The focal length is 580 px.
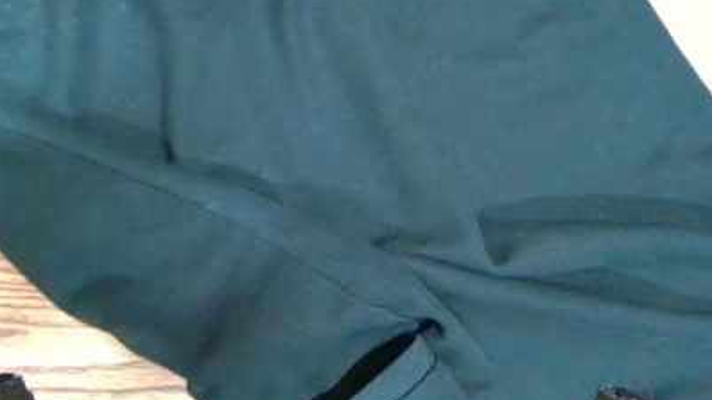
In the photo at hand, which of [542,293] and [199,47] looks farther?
[542,293]

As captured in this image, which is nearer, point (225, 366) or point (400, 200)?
point (225, 366)

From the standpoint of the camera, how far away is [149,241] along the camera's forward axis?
0.863ft

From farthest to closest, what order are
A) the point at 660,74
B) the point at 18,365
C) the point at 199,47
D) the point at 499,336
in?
the point at 660,74, the point at 499,336, the point at 199,47, the point at 18,365

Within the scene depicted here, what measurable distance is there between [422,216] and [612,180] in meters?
0.111

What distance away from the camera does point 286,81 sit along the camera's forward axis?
285 mm

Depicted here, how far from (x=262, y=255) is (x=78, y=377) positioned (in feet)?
0.323

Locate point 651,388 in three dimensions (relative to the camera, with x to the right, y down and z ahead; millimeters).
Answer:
(157, 100, 320)

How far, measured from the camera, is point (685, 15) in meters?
0.346

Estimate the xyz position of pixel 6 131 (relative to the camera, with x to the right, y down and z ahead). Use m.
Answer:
(-0.158, -0.031, 0.251)

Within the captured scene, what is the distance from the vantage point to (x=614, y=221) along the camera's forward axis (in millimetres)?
322

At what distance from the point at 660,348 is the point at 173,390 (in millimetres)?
255

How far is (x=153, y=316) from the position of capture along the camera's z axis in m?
0.261

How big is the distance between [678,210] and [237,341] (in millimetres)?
249

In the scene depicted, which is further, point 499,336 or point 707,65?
point 707,65

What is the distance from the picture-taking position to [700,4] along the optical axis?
1.144 ft

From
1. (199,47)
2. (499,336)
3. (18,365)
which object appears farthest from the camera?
(499,336)

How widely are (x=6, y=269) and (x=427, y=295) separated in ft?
0.645

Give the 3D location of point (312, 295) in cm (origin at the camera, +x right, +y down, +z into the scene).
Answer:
(-2.1, 4.6, 27.9)

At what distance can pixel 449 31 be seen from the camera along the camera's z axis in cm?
30.9

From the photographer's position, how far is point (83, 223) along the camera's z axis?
0.841 feet

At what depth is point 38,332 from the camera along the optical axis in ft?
0.813

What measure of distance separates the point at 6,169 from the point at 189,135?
0.271ft
